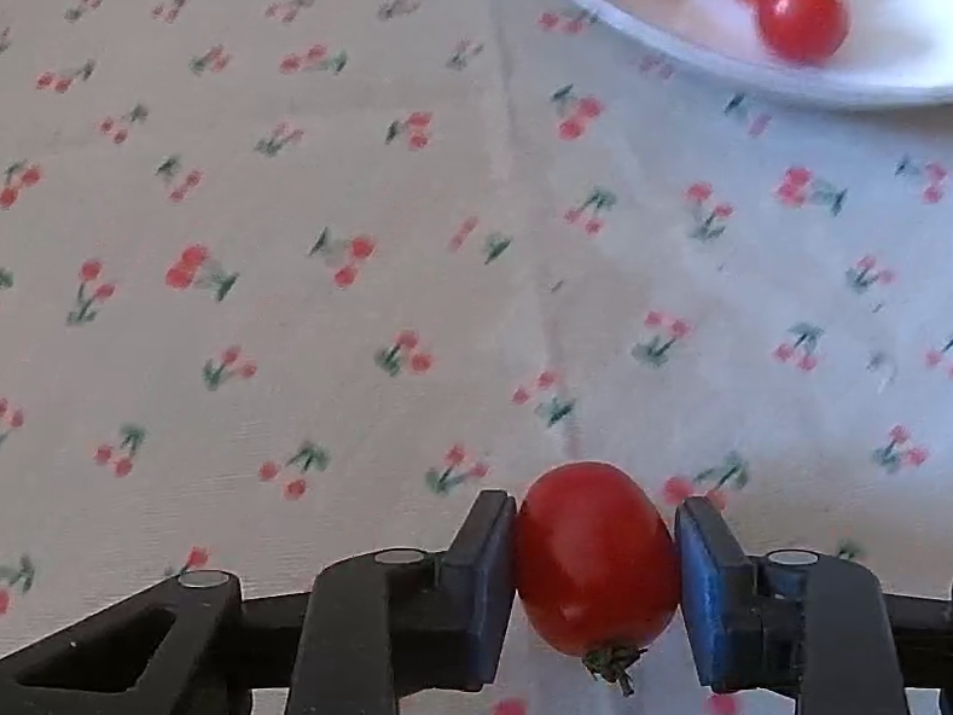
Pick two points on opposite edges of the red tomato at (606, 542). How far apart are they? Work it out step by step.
True size: about 3.1 cm
Edges: (547, 646), (639, 486)
Apparent size = sqrt((639 - 547)^2 + (646 - 486)^2) = 185 px
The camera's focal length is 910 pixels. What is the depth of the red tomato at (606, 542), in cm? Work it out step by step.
Distance from the camera = focal length * true size / apparent size = 910 * 3.1 / 185 = 15.2 cm
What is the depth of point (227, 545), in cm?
17.5
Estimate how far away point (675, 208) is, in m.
0.234
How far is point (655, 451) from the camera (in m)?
0.198
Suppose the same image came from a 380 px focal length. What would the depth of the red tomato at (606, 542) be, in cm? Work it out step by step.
Distance from the camera = focal length * true size / apparent size = 380 * 3.1 / 185 = 6.4 cm
